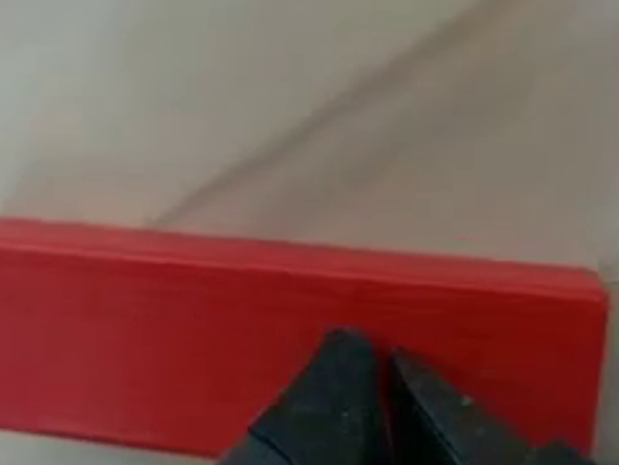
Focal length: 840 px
Tell me how far into the scene the red bar at (264,331) sits, measured from the camera. No need to be exact. Write numbers in words.
Answer:
eleven centimetres
Say the depth of point (395,114). No need to be exact. Write numbers in words.
Answer:
eleven centimetres
How much distance separates the camera from point (421,60)? No need to be exact. Write numbers in words.
Answer:
eleven centimetres
Give the depth of point (166,430) relative to the camera. No need to be exact. Write numbers in words.
Answer:
eleven centimetres
How far is point (189,401) from where the picture was taken? No need to be exact. Write numbers in words.
Answer:
eleven centimetres
Compute the depth of point (181,65) in camera coordinates. No need to be exact. Write numbers in words.
Answer:
twelve centimetres
Distance between point (395,114) and the red bar at (264,331) please
No need to be exact. Write numbers in words.
Answer:
three centimetres
Point (6,151) vs point (481,463): how much deeper into the scene is the first? No need to be exact. Write numbers in words.
Answer:
five centimetres
